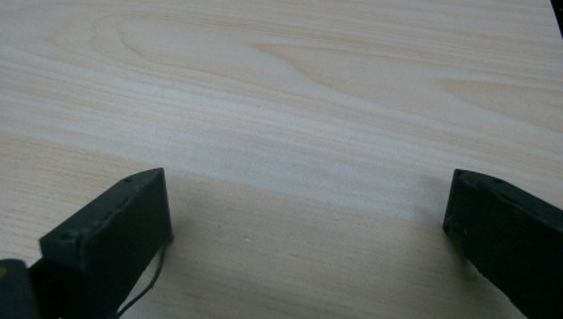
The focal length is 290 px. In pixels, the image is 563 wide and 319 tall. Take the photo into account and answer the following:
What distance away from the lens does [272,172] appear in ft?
0.35

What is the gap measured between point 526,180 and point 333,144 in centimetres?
7.1

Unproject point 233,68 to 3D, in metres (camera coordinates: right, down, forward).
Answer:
(-0.022, -0.041, 0.131)

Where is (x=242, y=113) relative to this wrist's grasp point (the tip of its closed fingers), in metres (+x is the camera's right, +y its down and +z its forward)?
(-0.025, -0.025, 0.007)

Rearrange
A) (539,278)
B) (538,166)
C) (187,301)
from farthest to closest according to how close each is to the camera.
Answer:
(538,166), (187,301), (539,278)

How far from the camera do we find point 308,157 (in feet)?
0.36

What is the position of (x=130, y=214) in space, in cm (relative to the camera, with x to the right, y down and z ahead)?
(-3.2, 1.2, 6.2)

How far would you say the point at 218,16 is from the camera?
0.483 ft

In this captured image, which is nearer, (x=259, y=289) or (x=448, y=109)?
(x=259, y=289)

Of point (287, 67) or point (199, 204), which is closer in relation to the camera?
point (199, 204)

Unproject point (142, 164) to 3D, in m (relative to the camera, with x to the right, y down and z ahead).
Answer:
(-0.052, 0.002, 0.109)

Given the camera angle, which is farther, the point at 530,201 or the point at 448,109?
the point at 448,109

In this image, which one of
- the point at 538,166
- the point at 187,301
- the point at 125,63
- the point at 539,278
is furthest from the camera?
the point at 125,63

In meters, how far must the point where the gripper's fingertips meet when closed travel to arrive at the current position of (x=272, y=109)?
0.03

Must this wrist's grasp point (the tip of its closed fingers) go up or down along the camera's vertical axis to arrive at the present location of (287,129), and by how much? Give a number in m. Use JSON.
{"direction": "up", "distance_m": 0.018}

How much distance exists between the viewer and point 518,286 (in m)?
0.07

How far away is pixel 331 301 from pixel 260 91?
85mm

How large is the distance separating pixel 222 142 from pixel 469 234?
3.40 inches

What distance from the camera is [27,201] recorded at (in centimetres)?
10.3

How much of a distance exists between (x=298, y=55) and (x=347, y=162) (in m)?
0.06

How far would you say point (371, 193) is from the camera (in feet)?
0.34

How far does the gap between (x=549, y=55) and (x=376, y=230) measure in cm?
12.3

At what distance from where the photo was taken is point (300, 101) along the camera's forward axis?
122 mm

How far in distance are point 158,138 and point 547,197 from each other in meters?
0.15

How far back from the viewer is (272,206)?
10.1cm

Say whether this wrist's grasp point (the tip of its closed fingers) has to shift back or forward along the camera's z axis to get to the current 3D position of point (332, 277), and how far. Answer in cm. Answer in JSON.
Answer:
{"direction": "back", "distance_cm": 2.2}

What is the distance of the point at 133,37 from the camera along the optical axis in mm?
141
